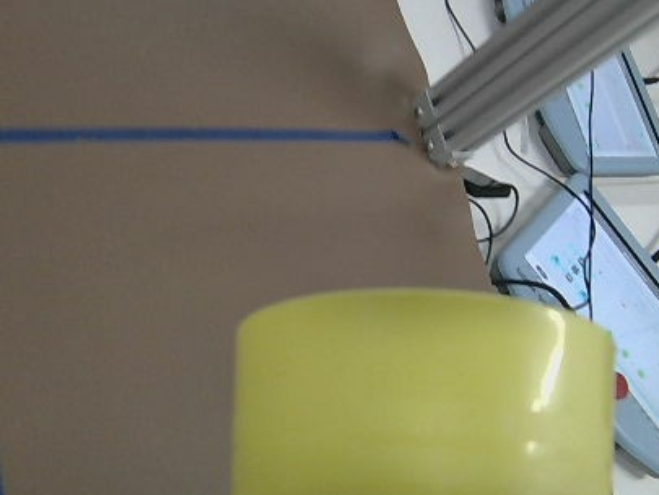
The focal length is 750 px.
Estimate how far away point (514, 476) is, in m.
0.111
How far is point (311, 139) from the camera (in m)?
0.586
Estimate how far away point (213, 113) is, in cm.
54.6
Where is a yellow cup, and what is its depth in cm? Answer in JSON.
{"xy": [423, 433], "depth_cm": 10.9}
